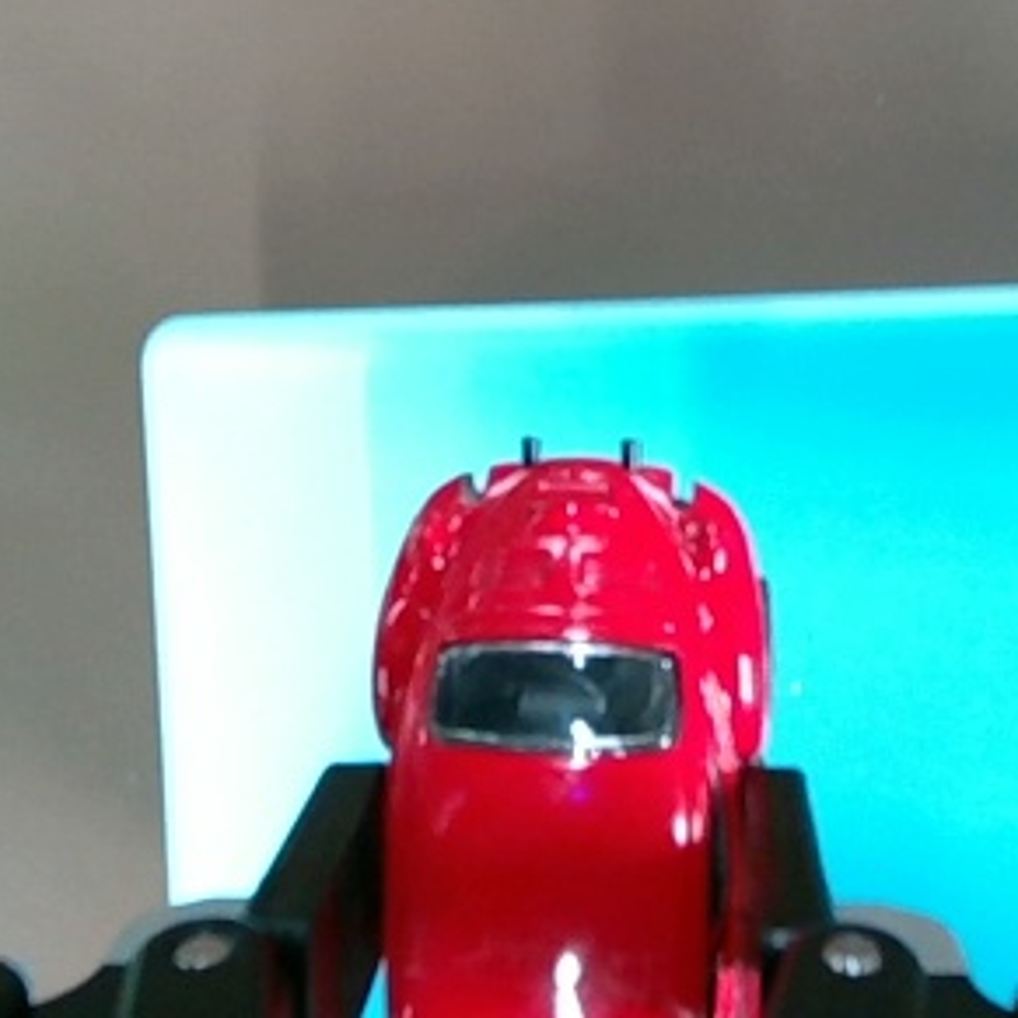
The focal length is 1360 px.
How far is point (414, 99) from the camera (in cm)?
47.2
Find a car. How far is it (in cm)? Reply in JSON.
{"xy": [568, 662], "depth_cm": 14.1}
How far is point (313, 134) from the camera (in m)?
0.483
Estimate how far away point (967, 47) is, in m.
0.420
